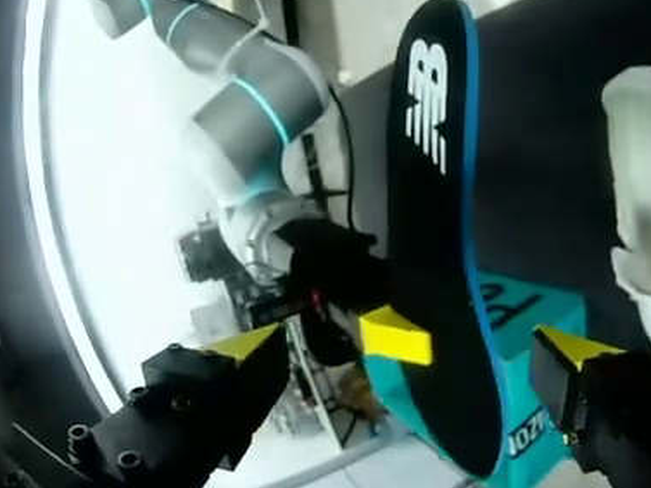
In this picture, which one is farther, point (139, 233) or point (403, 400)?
point (139, 233)

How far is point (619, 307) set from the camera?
316mm

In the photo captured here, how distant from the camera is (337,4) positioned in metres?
2.204

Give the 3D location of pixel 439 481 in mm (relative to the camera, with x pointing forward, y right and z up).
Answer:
(2513, 805, -2060)

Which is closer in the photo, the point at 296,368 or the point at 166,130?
the point at 166,130

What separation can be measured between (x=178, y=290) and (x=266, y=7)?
2591mm

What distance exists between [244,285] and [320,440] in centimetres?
175.4

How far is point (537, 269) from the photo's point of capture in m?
0.425

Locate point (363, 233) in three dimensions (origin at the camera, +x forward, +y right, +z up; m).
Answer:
(0.294, 0.031, 0.008)

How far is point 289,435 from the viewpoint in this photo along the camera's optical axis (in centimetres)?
336.1

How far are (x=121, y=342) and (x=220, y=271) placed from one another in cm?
128.9

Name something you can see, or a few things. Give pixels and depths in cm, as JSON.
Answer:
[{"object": "insole", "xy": [436, 238], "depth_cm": 14.9}]

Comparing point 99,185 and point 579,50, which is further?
point 99,185

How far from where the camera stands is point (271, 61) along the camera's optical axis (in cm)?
35.0

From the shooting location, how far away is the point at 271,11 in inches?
111.57

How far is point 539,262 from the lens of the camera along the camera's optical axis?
16.50 inches

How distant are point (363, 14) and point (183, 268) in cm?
222.2

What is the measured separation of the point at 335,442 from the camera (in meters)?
3.140
